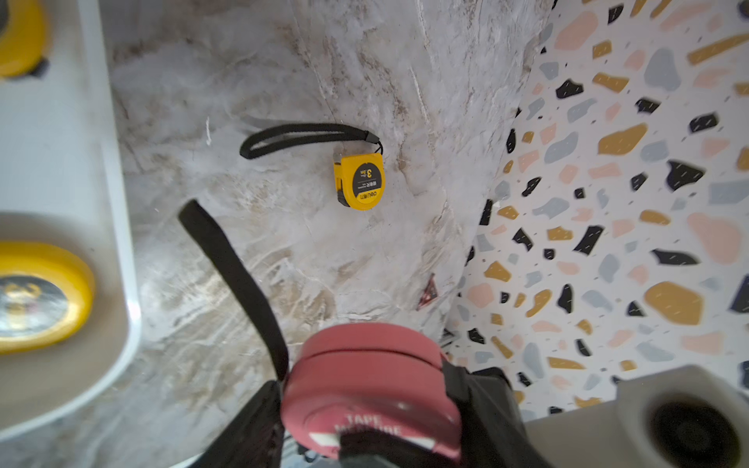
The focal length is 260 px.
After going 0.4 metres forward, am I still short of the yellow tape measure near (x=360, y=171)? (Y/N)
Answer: N
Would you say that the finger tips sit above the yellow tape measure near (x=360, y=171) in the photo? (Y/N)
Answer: N
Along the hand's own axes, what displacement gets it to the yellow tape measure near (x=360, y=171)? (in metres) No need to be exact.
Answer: left by 0.01 metres / up by 0.03 metres / forward by 0.20 metres
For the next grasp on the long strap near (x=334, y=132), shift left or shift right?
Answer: left
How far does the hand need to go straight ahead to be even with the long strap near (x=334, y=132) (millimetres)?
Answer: approximately 212 millimetres
